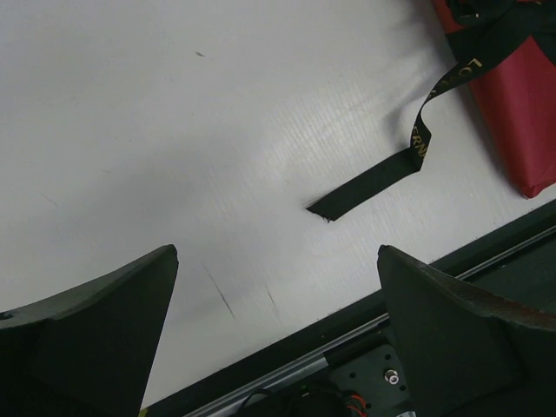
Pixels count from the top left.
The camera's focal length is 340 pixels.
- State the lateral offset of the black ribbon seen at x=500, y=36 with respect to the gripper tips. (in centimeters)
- 16.8 cm to the right, approximately.
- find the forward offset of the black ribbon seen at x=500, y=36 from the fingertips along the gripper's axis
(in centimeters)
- 18.4 cm more.
